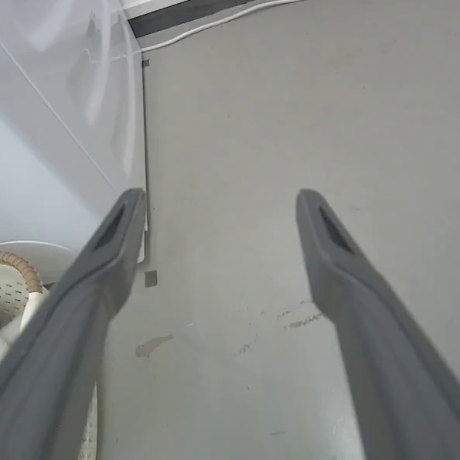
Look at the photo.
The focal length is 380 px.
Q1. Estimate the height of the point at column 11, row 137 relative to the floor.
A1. approximately 26.7 cm

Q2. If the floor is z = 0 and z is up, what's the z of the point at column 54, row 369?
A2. approximately 37.0 cm

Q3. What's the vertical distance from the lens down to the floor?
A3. approximately 43.0 cm

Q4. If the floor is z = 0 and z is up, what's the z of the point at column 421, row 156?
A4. approximately 0.0 cm

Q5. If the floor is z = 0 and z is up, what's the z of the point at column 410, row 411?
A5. approximately 35.8 cm

